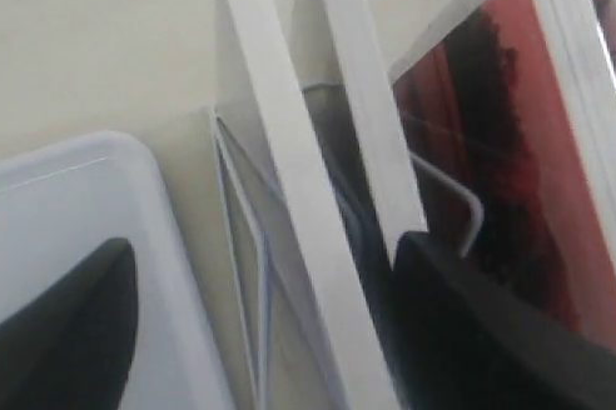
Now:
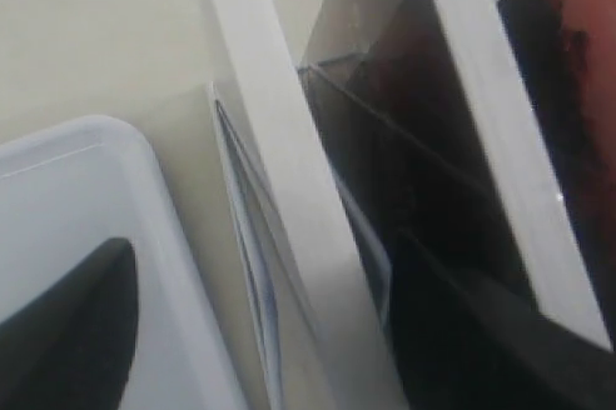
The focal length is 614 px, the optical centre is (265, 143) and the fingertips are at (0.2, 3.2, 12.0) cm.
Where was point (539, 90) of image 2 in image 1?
[483, 99]
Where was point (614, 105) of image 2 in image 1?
[536, 106]
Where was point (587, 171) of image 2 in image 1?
[518, 159]
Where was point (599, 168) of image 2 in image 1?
[526, 156]
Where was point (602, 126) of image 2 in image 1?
[527, 124]
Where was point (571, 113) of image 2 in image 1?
[506, 114]
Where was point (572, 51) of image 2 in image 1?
[507, 65]
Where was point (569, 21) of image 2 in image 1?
[503, 42]
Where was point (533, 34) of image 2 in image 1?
[478, 52]
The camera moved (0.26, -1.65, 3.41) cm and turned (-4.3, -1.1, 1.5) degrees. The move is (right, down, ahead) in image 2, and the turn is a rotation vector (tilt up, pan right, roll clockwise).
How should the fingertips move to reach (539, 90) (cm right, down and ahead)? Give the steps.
In image 1: (483, 99)
Lens distortion: small
Corrected for the turn = (483, 99) rotated by (4.3, 1.1, -1.5) degrees = (496, 46)
Parallax in y = 46 − 90 = -44 px
Pixels from centre = 46 − 143 = -97 px
Depth = (focal length × move down − pixels from centre × move ahead) ÷ parallax = (614 × (-1.65) − (-97) × 3.41) ÷ (-44) = (-1013.1 − (-330.77)) ÷ (-44) = -682.33 ÷ (-44) = 15.5 cm
Right of the camera = (x − centre x) × depth ÷ focal length = (539 − 265) × 15.5 ÷ 614 = 6.9 cm
Down from the camera = (y − centre y) × depth ÷ focal length = (90 − 143) × 15.5 ÷ 614 = -1.3 cm
From the fingertips = (right, down, depth) − fingertips = (6.9, -1.3, 15.5) − (0.2, 3.2, 12.0) = (6.7, -4.5, 3.5) cm
Between the fingers? no
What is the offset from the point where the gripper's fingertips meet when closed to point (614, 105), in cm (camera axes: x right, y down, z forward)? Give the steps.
In image 1: (536, 106)
Lens distortion: small
Corrected for the turn = (536, 106) rotated by (4.3, 1.1, -1.5) degrees = (551, 52)
Parallax in x = 551 − 614 = -63 px
Pixels from centre = 551 − 265 = 286 px
Depth = (focal length × move right − pixels from centre × move ahead) ÷ parallax = (614 × 0.26 − 286 × 3.41) ÷ (-63) = (159.64 − 975.26) ÷ (-63) = -815.62 ÷ (-63) = 12.9 cm
Right of the camera = (x − centre x) × depth ÷ focal length = (614 − 265) × 12.9 ÷ 614 = 7.3 cm
Down from the camera = (y − centre y) × depth ÷ focal length = (105 − 143) × 12.9 ÷ 614 = -0.8 cm
From the fingertips = (right, down, depth) − fingertips = (7.3, -0.8, 12.9) − (0.2, 3.2, 12.0) = (7.1, -4.0, 0.9) cm
Between the fingers? no
